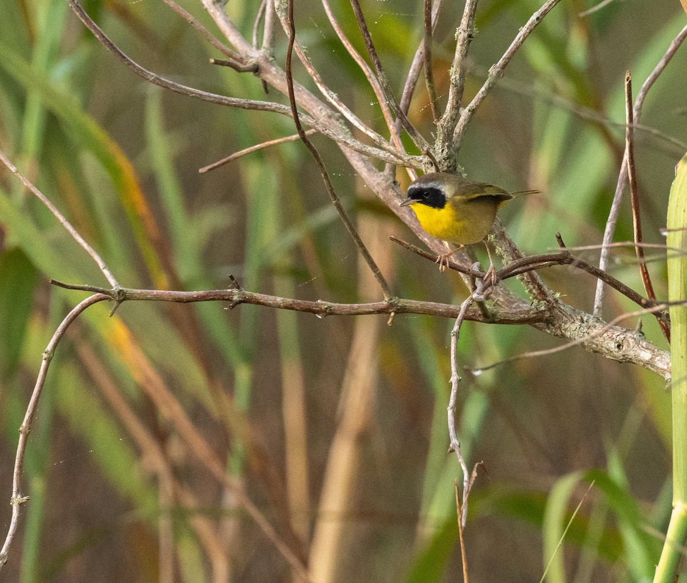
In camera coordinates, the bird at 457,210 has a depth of 834 mm.
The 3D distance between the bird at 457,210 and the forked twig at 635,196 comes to 158 mm.
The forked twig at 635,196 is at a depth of 726 mm.
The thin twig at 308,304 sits 695 mm from the camera.
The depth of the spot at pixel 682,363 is 640 mm.
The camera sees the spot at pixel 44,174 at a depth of 1207 mm.
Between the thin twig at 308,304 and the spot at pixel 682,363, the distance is 247 mm.
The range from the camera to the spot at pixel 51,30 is 1125 mm.
